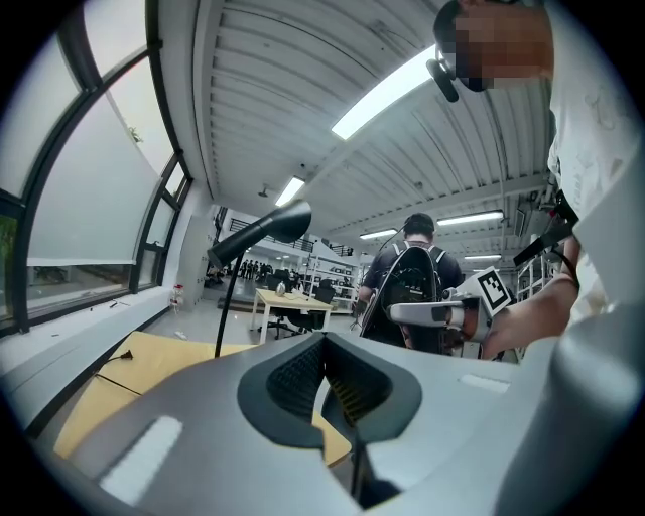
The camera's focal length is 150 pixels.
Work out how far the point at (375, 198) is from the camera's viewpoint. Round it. about 2.9 meters
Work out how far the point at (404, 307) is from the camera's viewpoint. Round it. about 0.2 meters
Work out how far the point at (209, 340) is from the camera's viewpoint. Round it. about 1.7 meters
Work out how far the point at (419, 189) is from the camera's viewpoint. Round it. about 2.3 meters
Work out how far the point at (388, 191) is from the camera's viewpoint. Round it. about 2.6 meters
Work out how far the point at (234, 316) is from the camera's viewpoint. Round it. about 2.8 meters
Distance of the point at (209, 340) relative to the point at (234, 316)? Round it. about 1.2 meters
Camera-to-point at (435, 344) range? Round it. about 0.2 meters
